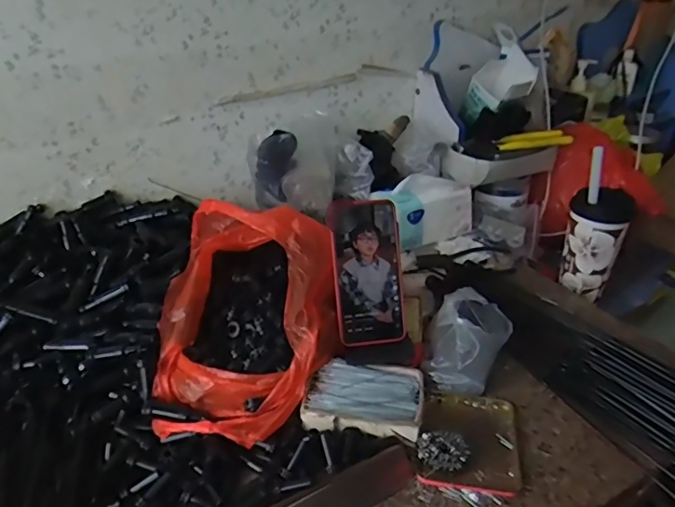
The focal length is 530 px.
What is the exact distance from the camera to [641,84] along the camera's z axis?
3.835ft

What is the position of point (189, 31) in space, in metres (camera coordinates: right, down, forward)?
(-0.209, -0.314, 0.754)

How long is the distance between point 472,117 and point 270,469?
76.3 cm

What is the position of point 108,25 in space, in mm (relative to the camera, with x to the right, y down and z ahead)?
(-301, -300, 702)

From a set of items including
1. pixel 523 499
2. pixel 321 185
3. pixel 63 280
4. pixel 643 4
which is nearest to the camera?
pixel 523 499

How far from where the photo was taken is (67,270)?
27.02 inches

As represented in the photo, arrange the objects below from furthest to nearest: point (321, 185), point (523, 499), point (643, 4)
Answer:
point (643, 4) → point (321, 185) → point (523, 499)

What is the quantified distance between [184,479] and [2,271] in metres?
0.373

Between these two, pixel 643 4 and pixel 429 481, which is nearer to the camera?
pixel 429 481

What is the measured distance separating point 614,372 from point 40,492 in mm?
609

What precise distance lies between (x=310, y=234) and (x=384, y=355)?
0.170 metres

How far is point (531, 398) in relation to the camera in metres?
0.618

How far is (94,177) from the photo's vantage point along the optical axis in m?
0.785

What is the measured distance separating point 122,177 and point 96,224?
90 mm

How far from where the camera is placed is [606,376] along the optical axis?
61.8 centimetres

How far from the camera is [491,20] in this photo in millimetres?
964

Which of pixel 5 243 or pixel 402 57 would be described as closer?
pixel 5 243

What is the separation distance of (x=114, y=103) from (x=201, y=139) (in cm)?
13.5

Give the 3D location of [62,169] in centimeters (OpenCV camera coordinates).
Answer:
(-39.1, -12.0, 75.9)

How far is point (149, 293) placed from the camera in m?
0.642

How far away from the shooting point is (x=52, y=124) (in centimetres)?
72.6

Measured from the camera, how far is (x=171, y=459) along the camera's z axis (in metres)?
0.531

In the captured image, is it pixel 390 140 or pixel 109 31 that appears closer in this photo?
pixel 109 31
